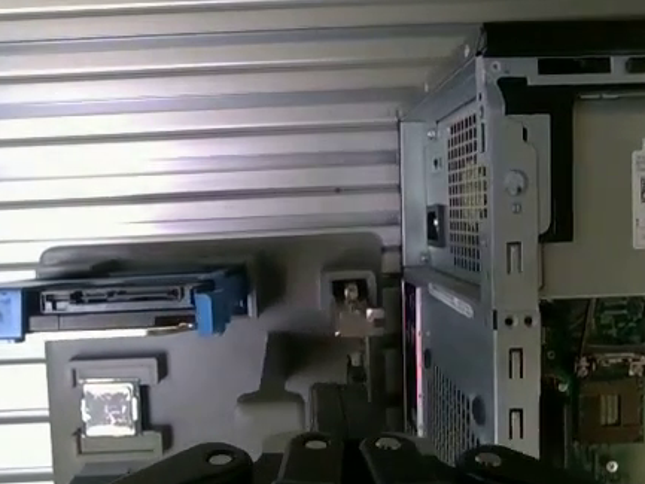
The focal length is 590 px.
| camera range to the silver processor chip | 363mm |
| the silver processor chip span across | 36mm |
